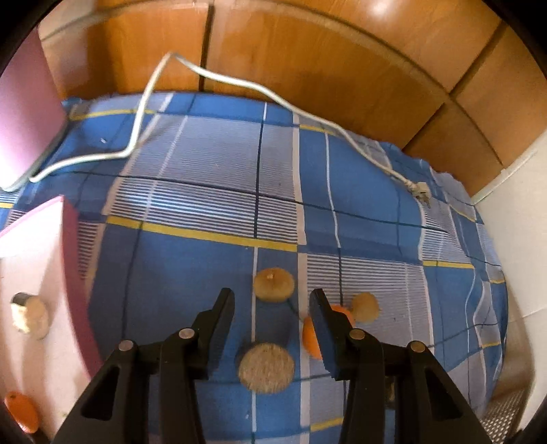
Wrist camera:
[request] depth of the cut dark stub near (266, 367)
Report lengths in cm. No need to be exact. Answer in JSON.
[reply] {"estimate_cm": 11}
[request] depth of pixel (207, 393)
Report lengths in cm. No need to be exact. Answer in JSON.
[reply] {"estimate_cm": 11}
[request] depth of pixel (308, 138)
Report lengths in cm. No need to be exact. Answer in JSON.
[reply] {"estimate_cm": 22}
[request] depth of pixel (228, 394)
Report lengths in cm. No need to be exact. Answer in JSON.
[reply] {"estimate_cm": 11}
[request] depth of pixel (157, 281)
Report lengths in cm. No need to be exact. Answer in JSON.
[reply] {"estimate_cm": 13}
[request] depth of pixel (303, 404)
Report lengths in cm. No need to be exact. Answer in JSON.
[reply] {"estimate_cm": 12}
